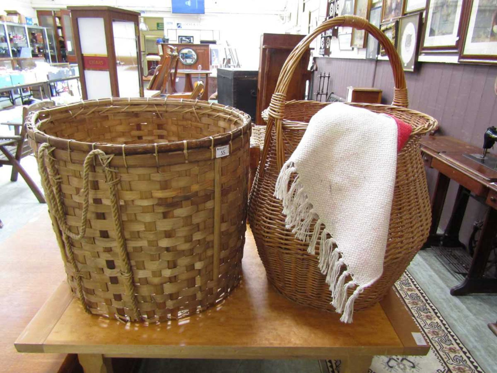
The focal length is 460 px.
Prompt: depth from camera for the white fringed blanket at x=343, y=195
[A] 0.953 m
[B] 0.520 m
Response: [A] 0.953 m

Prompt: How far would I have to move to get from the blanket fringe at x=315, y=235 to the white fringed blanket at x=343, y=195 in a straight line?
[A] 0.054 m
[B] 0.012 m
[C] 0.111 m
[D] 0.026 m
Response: [C] 0.111 m

